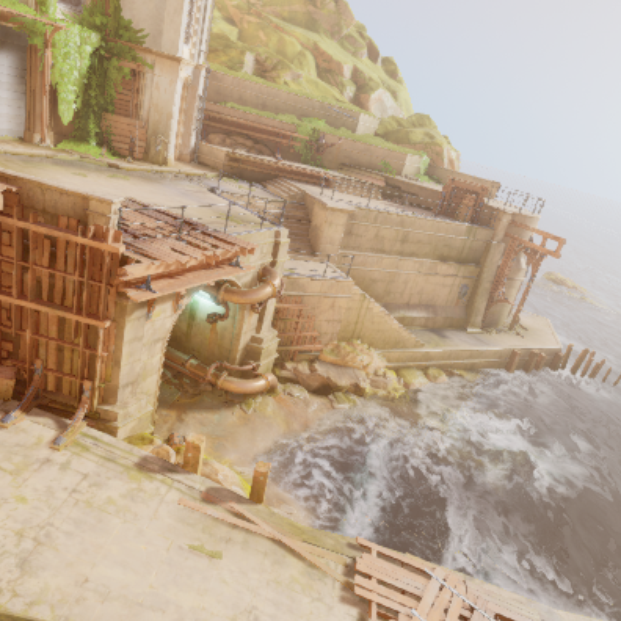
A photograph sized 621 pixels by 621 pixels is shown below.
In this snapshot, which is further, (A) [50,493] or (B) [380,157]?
(B) [380,157]

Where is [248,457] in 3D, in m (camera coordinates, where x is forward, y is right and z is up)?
(16.53, -2.03, -4.86)

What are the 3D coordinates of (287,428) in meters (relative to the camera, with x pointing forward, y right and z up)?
(18.62, -0.83, -4.43)

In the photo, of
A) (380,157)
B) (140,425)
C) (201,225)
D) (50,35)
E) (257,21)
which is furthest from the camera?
(257,21)

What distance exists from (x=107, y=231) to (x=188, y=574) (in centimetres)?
739

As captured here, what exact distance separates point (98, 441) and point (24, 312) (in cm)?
354

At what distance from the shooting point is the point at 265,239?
17.3 m

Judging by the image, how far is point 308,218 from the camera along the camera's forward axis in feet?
77.5

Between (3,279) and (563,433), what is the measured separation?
995 inches

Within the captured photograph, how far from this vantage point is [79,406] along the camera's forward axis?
40.8 feet

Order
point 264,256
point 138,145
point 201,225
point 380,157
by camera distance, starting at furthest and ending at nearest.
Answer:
point 380,157, point 138,145, point 264,256, point 201,225

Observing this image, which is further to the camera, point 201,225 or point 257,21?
point 257,21

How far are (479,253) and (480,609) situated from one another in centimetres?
1988

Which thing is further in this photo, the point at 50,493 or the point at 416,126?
the point at 416,126

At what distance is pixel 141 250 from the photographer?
12038 mm

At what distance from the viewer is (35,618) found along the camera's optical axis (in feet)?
25.7

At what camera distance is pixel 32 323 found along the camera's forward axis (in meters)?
12.2

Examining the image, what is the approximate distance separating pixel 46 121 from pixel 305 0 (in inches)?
1000

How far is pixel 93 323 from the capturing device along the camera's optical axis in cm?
1179

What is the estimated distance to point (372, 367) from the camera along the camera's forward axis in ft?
75.0

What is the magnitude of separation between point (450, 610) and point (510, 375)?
19.1 meters

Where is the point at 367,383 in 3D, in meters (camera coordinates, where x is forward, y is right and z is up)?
(21.98, 2.55, -3.23)

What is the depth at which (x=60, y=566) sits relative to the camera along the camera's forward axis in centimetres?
932
